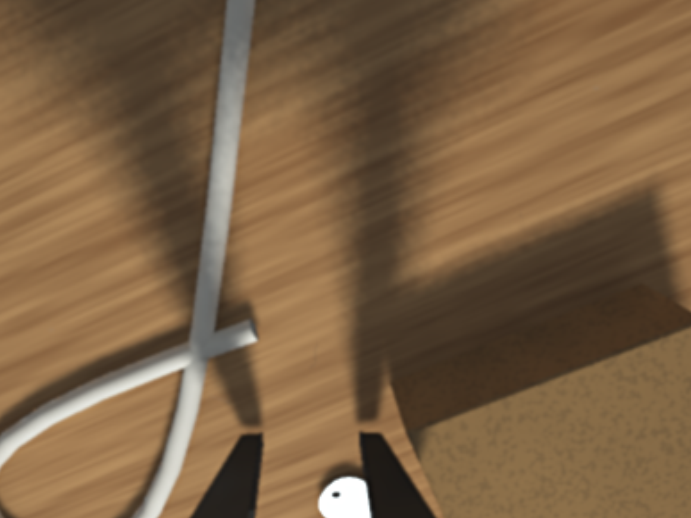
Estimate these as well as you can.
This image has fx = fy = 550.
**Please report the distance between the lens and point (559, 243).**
Relative to the camera, point (559, 243) sits at a depth of 6.5 in.

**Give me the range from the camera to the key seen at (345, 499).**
Measured from the camera, the key seen at (345, 499) is 7.2 in away.

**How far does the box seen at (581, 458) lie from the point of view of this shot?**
Measured from the camera, the box seen at (581, 458) is 6.1 in away.

